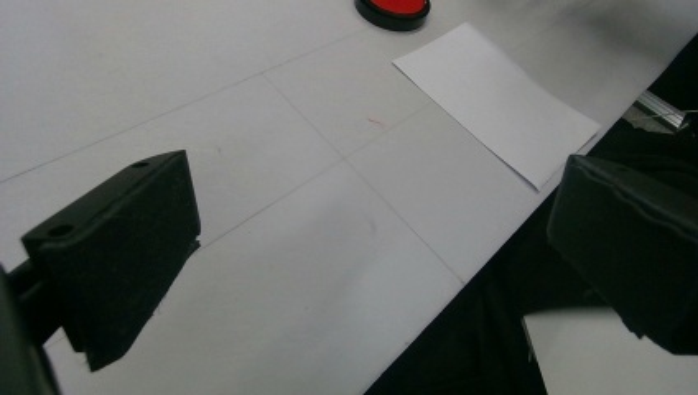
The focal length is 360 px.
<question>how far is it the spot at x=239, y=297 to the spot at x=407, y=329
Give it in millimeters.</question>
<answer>The distance is about 87 millimeters.</answer>
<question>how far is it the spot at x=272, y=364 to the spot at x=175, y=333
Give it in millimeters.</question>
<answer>The distance is about 47 millimeters.</answer>
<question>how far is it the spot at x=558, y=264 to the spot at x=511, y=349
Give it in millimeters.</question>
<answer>The distance is about 69 millimeters.</answer>
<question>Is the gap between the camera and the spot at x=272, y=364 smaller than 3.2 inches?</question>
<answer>nope</answer>
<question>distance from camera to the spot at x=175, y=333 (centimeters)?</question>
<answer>About 16 centimeters from the camera.</answer>
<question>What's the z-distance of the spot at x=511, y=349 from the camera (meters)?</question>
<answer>Maybe 0.23 meters.</answer>
